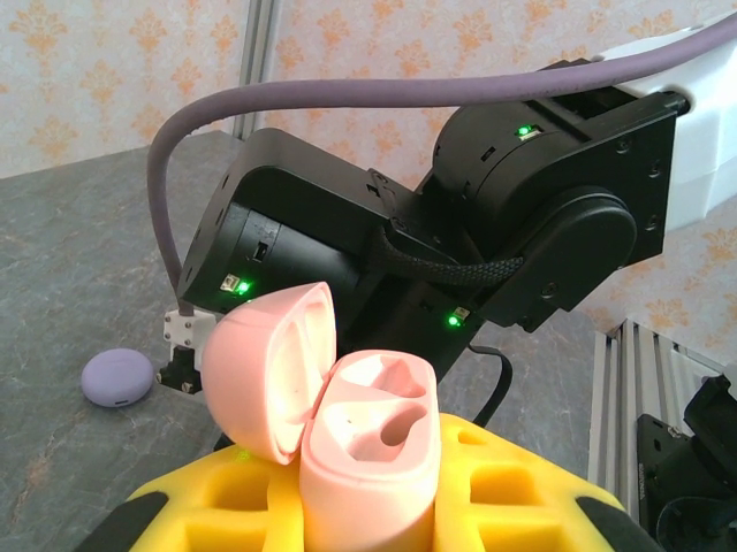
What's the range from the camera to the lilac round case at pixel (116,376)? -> Looks like 13.4 in.
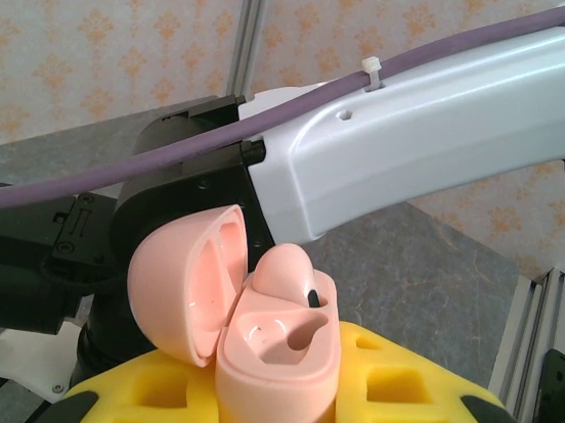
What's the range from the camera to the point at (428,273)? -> Looks like 23.5 in.
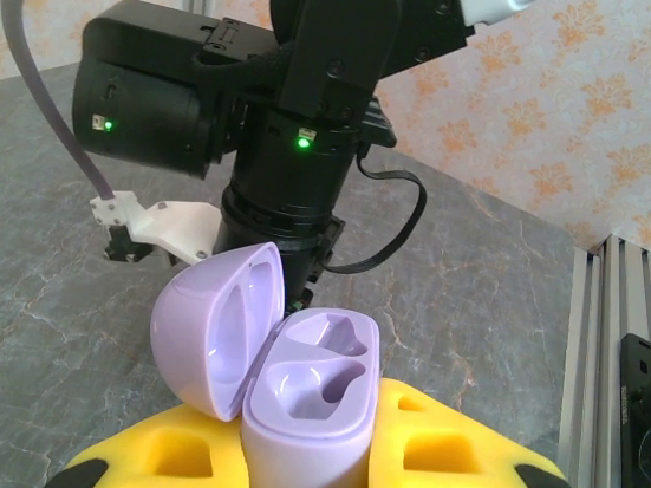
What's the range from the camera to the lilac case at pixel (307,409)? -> Looks like 3.0 in.
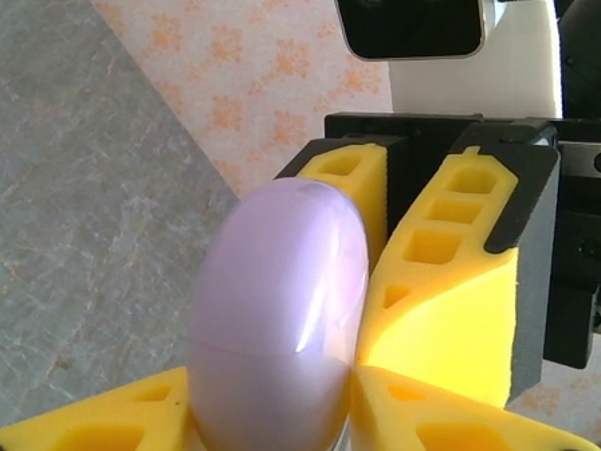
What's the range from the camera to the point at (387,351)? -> Looks like 3.7 in.
